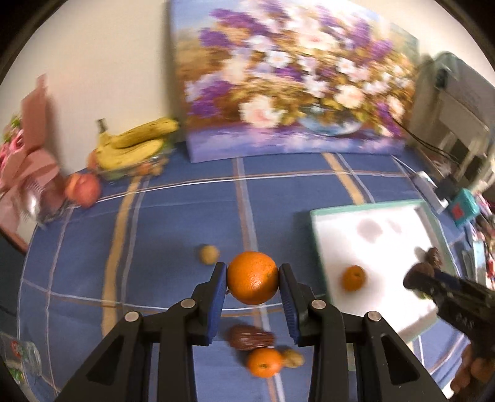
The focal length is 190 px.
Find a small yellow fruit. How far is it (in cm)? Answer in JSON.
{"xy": [208, 253], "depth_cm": 24.4}
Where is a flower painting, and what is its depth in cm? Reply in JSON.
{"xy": [272, 76], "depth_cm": 27.7}
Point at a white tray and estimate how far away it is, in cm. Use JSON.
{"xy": [382, 237], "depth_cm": 26.7}
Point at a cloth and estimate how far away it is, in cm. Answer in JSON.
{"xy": [129, 249], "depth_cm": 26.2}
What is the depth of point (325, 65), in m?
0.262
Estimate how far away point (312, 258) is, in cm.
25.6
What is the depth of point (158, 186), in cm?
34.0
